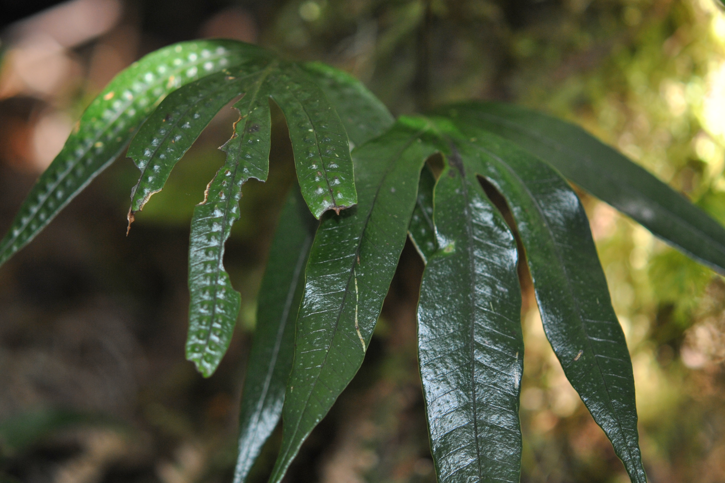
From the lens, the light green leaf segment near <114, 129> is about 8.3 inches away.
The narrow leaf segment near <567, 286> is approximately 0.9 inches in width.
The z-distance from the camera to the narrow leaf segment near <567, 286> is 7.3 inches.
